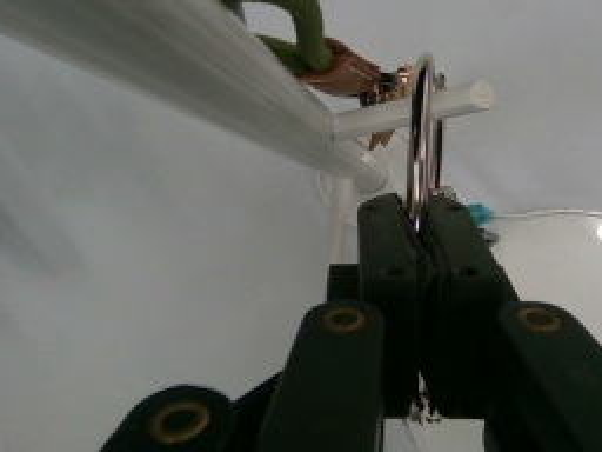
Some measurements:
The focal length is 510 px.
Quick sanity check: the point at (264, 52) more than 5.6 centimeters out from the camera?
Yes.

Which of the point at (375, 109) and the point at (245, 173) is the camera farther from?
The point at (245, 173).

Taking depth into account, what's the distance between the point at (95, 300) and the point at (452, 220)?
28.6 centimeters.

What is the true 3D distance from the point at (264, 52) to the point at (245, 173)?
20.6 centimeters.

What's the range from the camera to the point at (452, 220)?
10.7 centimeters.

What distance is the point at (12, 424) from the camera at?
35.8 centimeters.

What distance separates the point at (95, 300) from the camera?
33.9 centimeters.

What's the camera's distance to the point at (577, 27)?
25.0 centimeters.

